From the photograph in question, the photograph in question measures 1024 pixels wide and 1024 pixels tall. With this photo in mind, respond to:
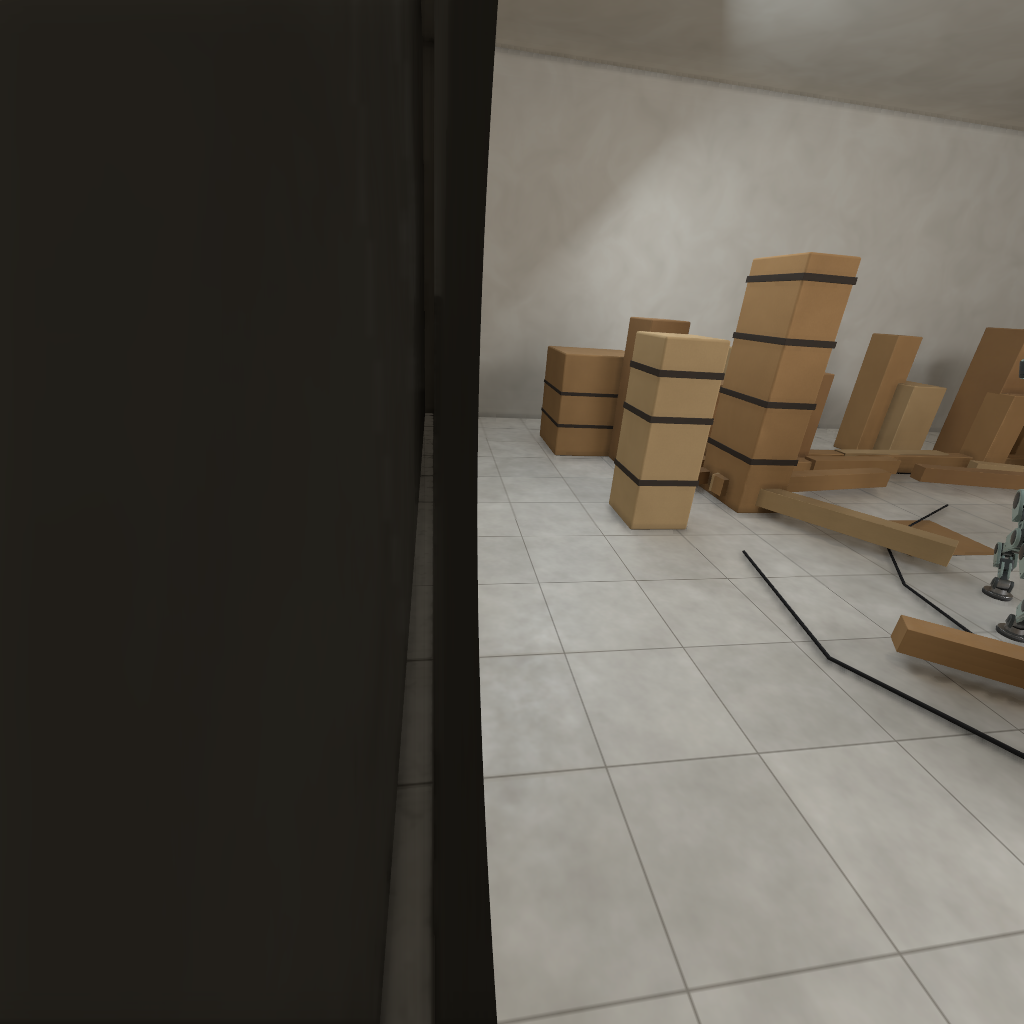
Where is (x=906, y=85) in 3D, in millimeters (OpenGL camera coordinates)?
(2847, 3078, -3436)

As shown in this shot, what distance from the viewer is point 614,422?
3.34 meters

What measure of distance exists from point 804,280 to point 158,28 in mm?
2640

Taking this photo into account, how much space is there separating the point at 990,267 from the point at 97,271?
6.76 m

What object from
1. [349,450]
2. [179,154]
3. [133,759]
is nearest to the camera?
[133,759]

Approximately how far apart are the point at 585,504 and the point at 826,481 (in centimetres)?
156.4

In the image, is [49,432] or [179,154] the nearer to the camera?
[49,432]

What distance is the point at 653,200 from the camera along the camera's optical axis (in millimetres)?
3853

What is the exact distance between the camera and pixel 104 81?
11.4 cm

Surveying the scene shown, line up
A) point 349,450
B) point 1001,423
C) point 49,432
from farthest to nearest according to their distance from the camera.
point 1001,423 > point 349,450 > point 49,432

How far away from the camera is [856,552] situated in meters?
2.29

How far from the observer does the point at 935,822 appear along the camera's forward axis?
3.457 feet

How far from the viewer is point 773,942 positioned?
2.724 ft

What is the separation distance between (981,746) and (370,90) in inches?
76.30

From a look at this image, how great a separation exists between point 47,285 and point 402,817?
1.12 metres

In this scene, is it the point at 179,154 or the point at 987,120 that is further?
the point at 987,120

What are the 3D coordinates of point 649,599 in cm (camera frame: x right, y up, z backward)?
(51.7, -32.9, -179.2)

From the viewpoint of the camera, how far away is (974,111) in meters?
3.76

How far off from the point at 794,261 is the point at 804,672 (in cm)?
186.0

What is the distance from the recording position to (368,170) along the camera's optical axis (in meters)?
0.58

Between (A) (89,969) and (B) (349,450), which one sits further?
(B) (349,450)

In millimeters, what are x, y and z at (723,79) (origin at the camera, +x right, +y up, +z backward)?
(1574, 3220, -3544)

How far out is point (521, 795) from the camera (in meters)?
1.05
